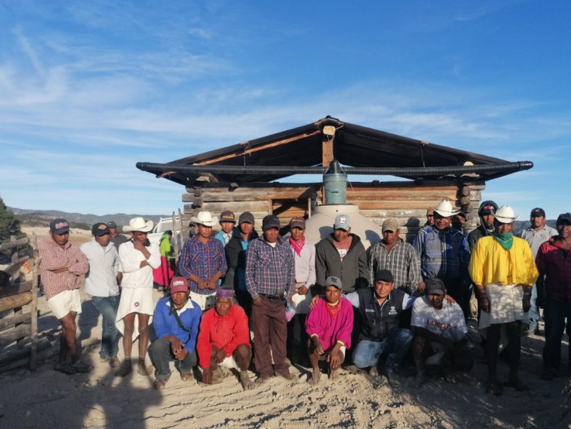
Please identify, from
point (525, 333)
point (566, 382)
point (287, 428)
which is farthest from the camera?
point (525, 333)

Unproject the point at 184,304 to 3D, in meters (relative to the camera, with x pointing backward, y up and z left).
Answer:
(-5.35, -1.06, 1.18)

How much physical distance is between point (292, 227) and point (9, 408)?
3.46 meters

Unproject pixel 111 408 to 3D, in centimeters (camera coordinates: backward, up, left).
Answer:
(-461, -196, 175)

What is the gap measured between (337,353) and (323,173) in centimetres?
369

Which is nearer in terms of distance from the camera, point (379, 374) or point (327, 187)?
point (379, 374)

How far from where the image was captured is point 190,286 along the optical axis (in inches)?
220

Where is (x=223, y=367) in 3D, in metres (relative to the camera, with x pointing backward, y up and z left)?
(-5.39, -1.82, 0.74)

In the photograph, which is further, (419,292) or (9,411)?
(419,292)

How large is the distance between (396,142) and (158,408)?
6.36m

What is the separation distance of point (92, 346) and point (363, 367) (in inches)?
161

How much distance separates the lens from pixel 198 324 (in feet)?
17.5

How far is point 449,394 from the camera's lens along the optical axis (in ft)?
15.0

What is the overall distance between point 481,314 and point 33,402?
477 cm

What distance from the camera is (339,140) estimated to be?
383 inches

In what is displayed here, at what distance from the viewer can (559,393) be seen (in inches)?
179

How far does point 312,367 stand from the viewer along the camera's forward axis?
17.3 feet

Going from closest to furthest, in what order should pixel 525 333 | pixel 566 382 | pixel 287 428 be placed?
pixel 287 428
pixel 566 382
pixel 525 333

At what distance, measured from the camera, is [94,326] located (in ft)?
28.6

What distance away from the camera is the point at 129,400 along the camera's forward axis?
15.8 feet

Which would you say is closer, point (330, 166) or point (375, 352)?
point (375, 352)

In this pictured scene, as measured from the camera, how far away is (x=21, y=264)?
5.90m

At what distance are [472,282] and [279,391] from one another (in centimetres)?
237
